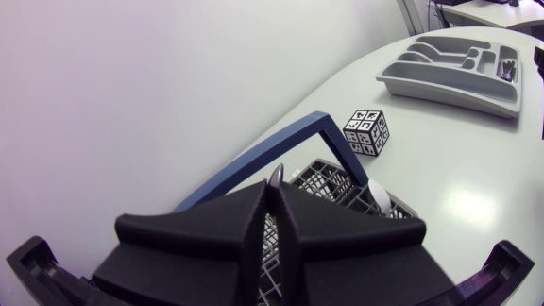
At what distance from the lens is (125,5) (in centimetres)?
38.8

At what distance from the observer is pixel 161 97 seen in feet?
1.746

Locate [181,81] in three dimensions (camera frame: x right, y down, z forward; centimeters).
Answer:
(-25.8, -19.8, 54.6)

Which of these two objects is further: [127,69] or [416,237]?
[127,69]

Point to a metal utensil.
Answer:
(276, 174)

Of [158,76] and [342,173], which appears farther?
[158,76]

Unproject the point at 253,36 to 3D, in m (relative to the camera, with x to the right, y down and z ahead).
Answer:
(-0.058, -0.363, 0.597)

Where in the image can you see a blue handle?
(289, 146)

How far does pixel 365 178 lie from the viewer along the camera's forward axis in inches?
7.57

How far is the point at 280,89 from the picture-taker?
0.692 metres

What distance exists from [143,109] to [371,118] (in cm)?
57.1

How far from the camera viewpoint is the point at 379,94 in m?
0.490

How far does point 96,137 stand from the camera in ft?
1.539

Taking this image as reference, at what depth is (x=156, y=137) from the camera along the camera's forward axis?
21.93 inches

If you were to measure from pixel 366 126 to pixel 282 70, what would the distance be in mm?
425

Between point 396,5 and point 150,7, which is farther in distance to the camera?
point 396,5

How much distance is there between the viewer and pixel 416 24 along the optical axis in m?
0.605

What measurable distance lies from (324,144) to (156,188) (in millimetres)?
511

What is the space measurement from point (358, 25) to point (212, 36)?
643mm
